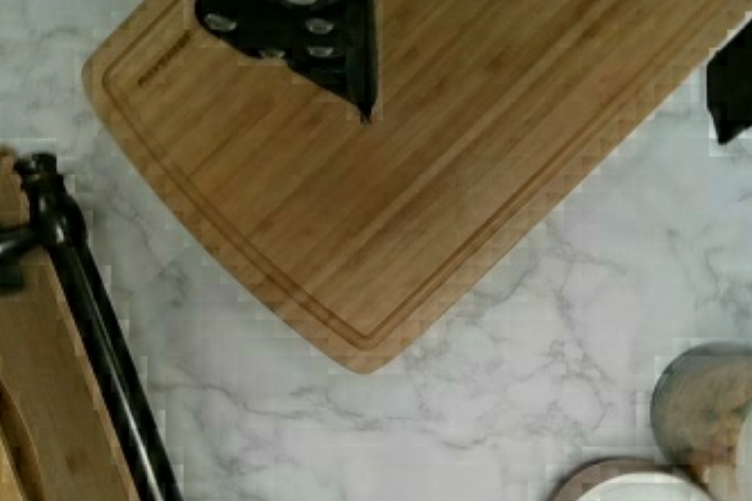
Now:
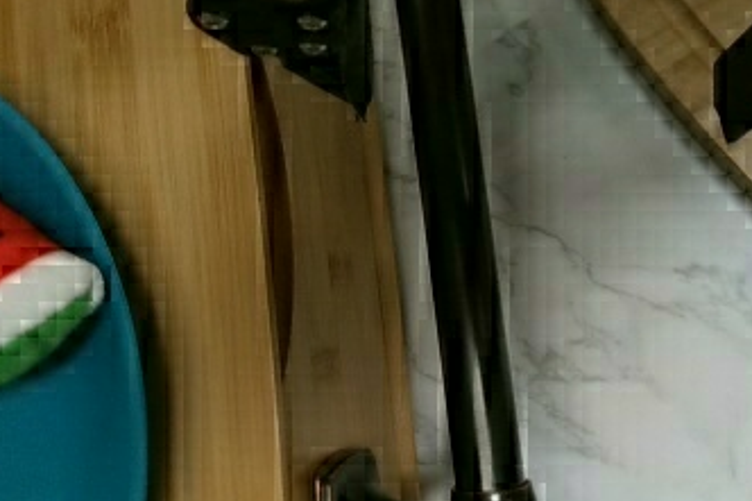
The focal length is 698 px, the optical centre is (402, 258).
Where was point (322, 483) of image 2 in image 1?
out of view
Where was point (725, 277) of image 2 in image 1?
[317, 391]
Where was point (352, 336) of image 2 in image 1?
[96, 497]
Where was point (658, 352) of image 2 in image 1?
[292, 443]
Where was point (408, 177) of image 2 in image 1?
hidden
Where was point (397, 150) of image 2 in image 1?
hidden
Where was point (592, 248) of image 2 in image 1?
[243, 390]
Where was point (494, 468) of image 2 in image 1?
out of view
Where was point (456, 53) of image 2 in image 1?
[113, 337]
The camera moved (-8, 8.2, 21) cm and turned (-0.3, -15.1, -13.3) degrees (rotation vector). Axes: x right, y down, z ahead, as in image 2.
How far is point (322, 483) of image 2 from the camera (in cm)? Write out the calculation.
In image 1: out of view, so can't triangulate
Depth by eye: about 21.0 cm
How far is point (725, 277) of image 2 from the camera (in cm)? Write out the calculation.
In image 1: (317, 391)
Lens distortion: small
Corrected for the turn = (317, 391) rotated by (0.3, 15.1, 13.3) degrees = (472, 385)
Disparity in x = 472 - 725 = -253 px
Pixels from centre = 472 - 402 = 70 px
Depth = (focal length * move right - pixels from centre * move ahead) / disparity = (698 * (-8) - 70 * 21) / (-253) = (-5584 - 1470) / (-253) = -7054 / (-253) = 27.9 cm
